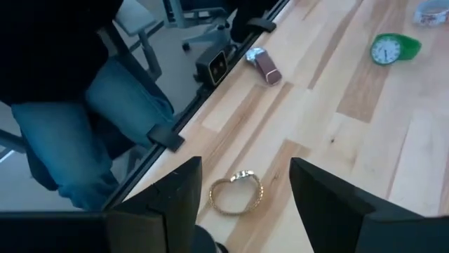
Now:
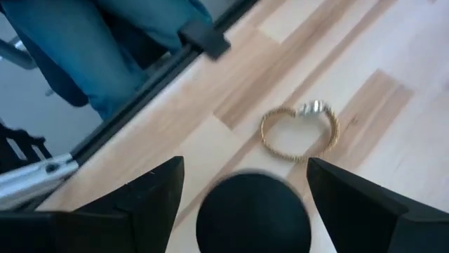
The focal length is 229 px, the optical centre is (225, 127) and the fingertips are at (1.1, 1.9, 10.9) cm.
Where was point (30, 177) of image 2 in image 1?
out of view
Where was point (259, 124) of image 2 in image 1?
[208, 194]
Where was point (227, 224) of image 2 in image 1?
out of view
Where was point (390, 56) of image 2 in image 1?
[291, 128]
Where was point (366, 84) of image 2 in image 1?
[279, 150]
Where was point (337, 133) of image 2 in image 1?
[262, 190]
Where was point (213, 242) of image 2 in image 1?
out of view
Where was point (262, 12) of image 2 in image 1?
[203, 113]
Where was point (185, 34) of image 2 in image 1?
[153, 138]
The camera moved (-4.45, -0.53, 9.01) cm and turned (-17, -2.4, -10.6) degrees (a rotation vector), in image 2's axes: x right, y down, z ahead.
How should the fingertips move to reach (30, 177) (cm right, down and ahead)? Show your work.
In image 1: out of view, so can't triangulate
Estimated depth ~ 18.9 cm
Right of the camera ~ -16.3 cm
Down from the camera ~ 4.2 cm
Offset = (right, down, depth) - fingertips = (-16.3, 4.2, 18.9) - (1.1, 1.9, 10.9) = (-17.4, 2.3, 8.0) cm
Between the fingers? no
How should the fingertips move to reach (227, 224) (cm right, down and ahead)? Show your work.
In image 1: out of view, so can't triangulate
Estimated depth ~ 9.2 cm
Right of the camera = (x - centre x) * depth / focal length = (227 - 225) * 9.2 / 229 = 0.1 cm
Down from the camera = (y - centre y) * depth / focal length = (224 - 127) * 9.2 / 229 = 3.9 cm
Offset = (right, down, depth) - fingertips = (0.1, 3.9, 9.2) - (1.1, 1.9, 10.9) = (-1.0, 2.0, -1.7) cm
Between the fingers? maybe
